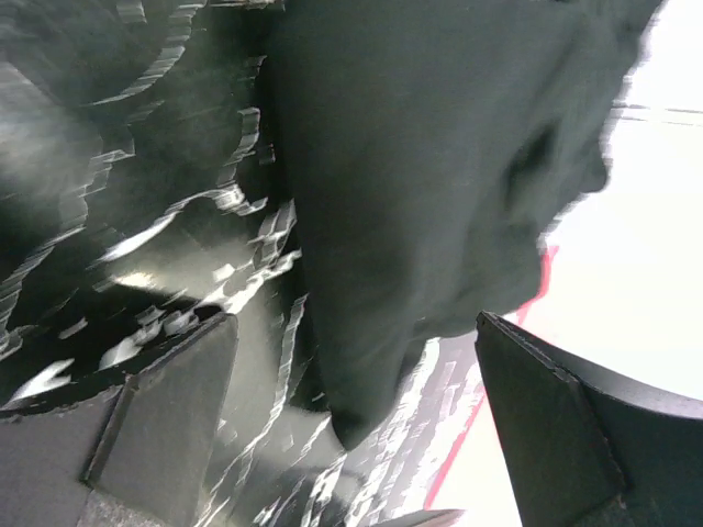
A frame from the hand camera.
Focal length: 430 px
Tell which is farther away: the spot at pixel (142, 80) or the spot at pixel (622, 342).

the spot at pixel (622, 342)

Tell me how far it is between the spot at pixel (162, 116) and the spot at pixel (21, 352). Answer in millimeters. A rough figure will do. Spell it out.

sixty-nine millimetres

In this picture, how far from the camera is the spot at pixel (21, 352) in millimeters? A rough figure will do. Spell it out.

one hundred six millimetres

